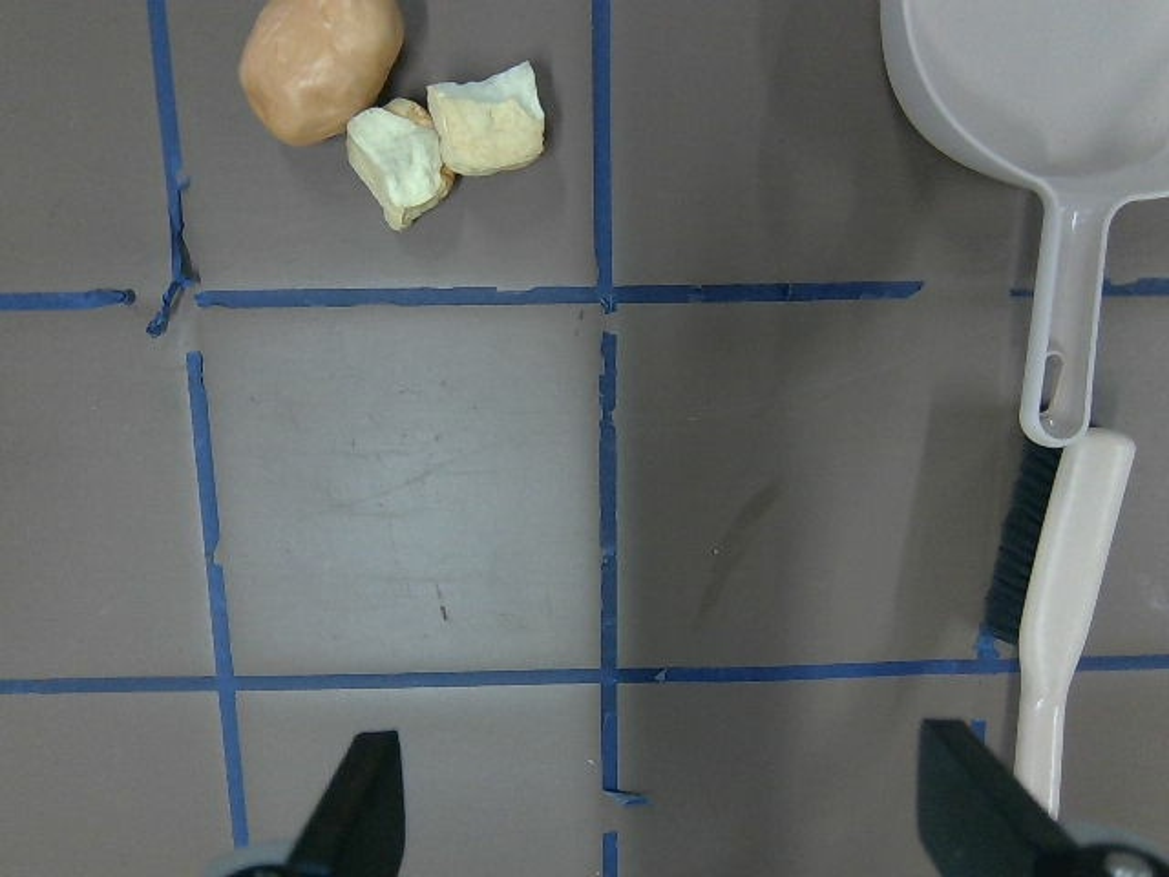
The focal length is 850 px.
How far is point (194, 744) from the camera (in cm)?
53.9
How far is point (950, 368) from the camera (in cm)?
50.2
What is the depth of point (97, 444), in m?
0.50
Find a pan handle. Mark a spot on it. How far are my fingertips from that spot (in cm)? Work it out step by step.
Where the fingertips would meet: at (655, 745), depth ~ 16.0 cm
Pan handle: at (1069, 274), depth ~ 42.6 cm
Forward = object depth - fingertip depth = 42.6 - 16.0 = 26.6 cm
Right of the fingertips ~ 23.0 cm
Down from the fingertips ~ -14.2 cm
Total distance = sqrt(forward**2 + right**2 + down**2) = sqrt(26.6**2 + 23.0**2 + (-14.2)**2) = 37.9 cm
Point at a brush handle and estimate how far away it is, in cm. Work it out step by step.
Location: (1082, 516)
Edge pixels: (1024, 611), (1088, 625)
Size in the image = sqrt((1088 - 1024)**2 + (625 - 611)**2) = 66 px
True size ~ 3.7 cm
Depth = focal length * true size / size in the image = 850 * 3.7 / 66 = 47.7 cm
